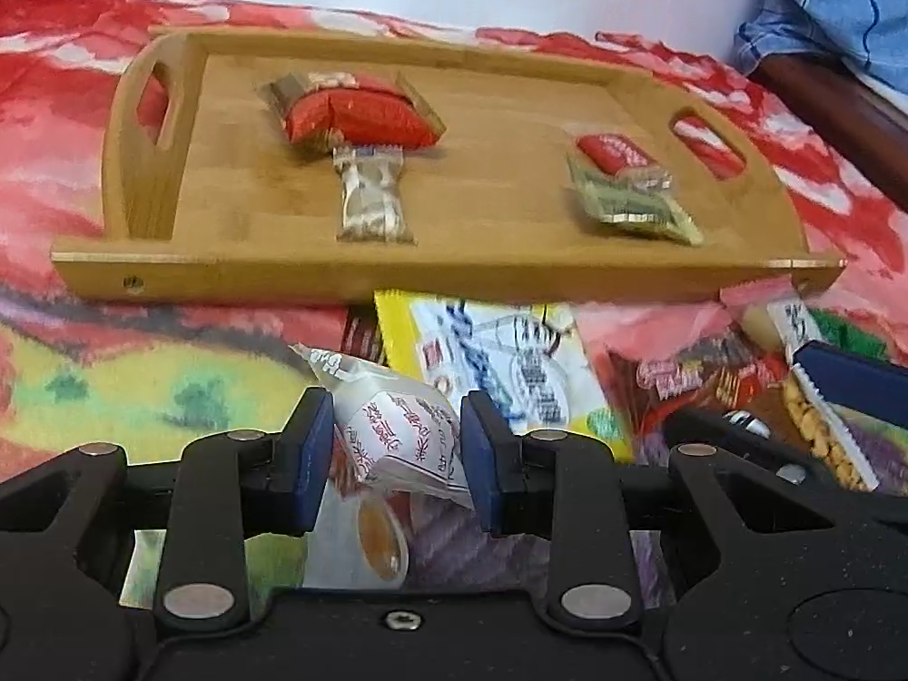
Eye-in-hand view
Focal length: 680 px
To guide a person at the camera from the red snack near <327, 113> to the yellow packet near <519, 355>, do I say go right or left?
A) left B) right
B

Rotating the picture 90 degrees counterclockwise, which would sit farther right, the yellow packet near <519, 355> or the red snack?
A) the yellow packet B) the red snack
A

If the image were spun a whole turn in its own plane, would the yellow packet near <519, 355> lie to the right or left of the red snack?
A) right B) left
A

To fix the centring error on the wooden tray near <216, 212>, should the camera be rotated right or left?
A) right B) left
B

